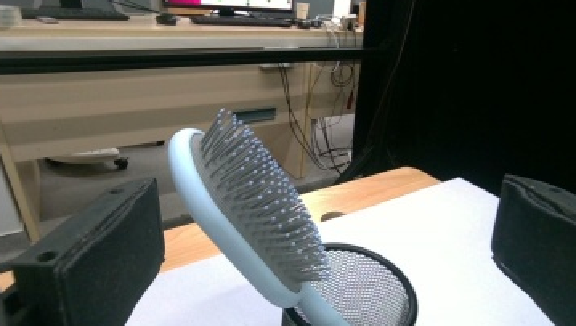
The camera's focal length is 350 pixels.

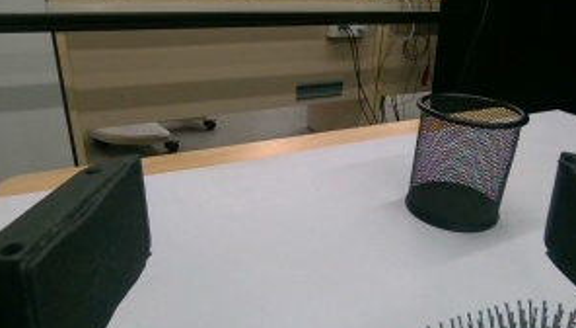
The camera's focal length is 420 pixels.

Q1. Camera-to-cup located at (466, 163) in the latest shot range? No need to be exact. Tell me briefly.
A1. I'd say 0.3 m.

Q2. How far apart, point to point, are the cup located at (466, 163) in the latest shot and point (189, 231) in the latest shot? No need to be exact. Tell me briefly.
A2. The distance is about 0.2 m.

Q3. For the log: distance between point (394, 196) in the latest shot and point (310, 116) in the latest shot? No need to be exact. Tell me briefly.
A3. I'd say 2.0 m.

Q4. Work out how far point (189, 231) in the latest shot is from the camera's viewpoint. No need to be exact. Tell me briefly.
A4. Close to 0.4 m.

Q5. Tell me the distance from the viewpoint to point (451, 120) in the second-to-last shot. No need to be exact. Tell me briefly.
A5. It's roughly 1.5 m from the lens.

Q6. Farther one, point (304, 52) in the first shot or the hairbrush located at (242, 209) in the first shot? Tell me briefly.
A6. I think point (304, 52) in the first shot.

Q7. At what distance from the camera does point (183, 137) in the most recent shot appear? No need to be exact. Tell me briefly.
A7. It's about 2.2 m away.

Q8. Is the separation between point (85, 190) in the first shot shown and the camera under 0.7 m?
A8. nope

